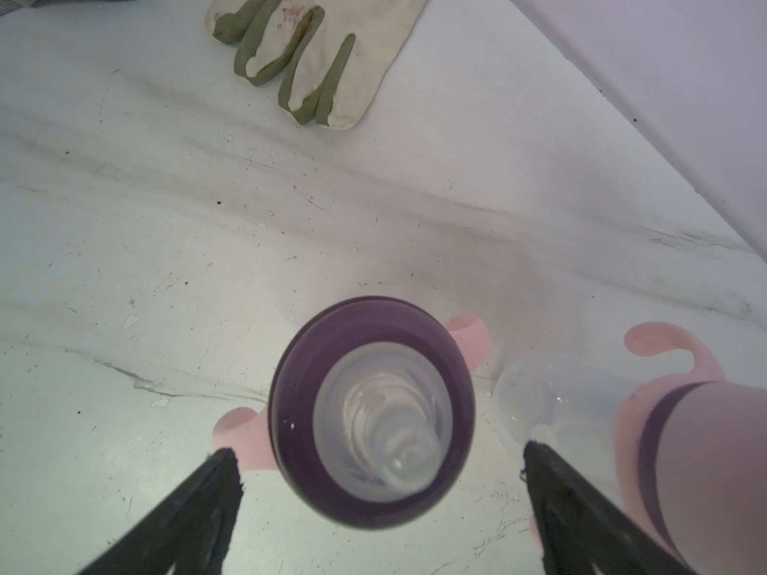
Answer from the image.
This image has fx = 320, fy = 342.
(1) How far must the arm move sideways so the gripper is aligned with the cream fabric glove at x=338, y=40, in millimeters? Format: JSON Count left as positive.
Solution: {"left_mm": 37}
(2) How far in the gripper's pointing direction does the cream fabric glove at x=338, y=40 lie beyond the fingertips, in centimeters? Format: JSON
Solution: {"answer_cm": 26.0}
